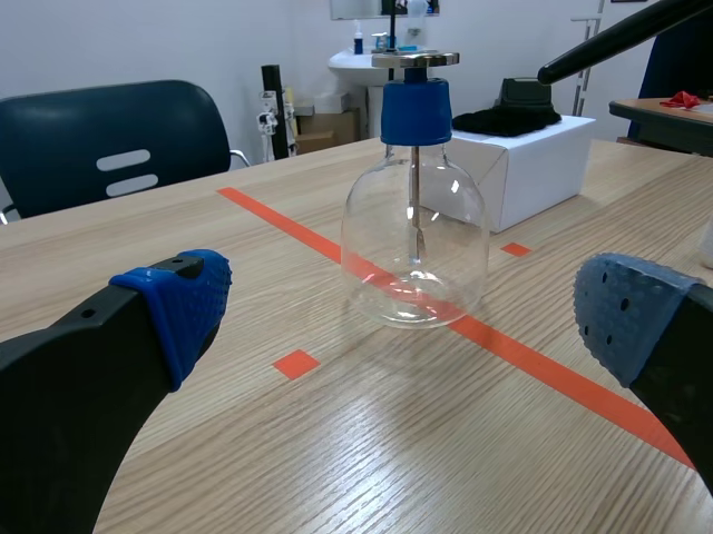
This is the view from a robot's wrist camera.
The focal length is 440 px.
Out of point x=617, y=457 and point x=158, y=90, closest to the camera is point x=617, y=457.
Along the camera's viewing axis, point x=338, y=477 is 7.3in out.
Checking point x=540, y=310 against point x=457, y=383, the one with less depth is point x=457, y=383.
Comparing point x=535, y=282 with point x=477, y=294, the nearer to the camera is point x=477, y=294.
Point x=457, y=383 and point x=540, y=310 sit about 3.7in from each other.
Between point x=338, y=477 and point x=617, y=457, the distance is 4.8in.
